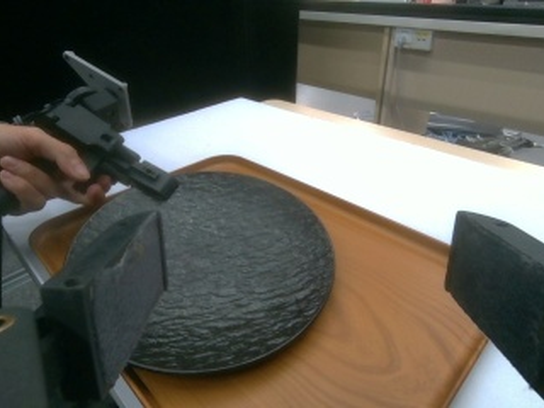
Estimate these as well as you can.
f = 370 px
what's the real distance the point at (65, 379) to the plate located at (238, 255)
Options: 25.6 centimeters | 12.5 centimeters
25.6 centimeters
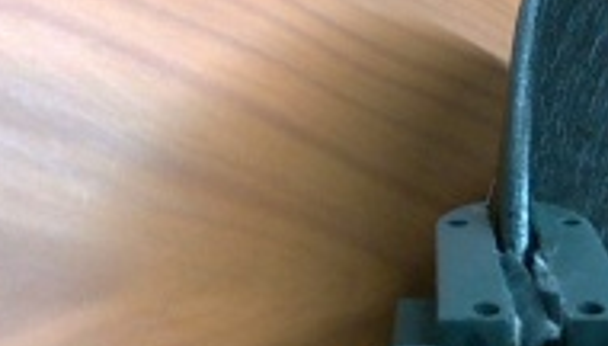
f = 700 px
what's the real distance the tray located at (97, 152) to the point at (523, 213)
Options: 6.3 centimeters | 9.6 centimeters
6.3 centimeters
